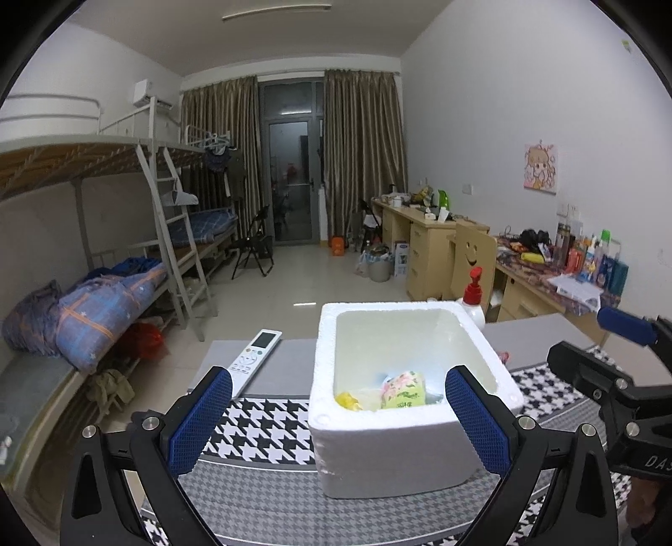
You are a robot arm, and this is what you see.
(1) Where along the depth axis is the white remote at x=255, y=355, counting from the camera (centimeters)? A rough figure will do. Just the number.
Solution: 44
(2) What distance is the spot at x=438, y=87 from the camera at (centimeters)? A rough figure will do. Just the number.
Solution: 200
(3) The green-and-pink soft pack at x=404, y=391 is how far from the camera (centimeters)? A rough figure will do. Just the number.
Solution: 28
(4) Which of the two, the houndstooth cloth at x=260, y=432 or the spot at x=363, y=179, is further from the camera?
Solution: spot at x=363, y=179
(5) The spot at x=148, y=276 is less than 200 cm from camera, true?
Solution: yes
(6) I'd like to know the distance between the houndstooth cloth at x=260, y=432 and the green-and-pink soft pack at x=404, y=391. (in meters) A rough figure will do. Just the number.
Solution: 0.20
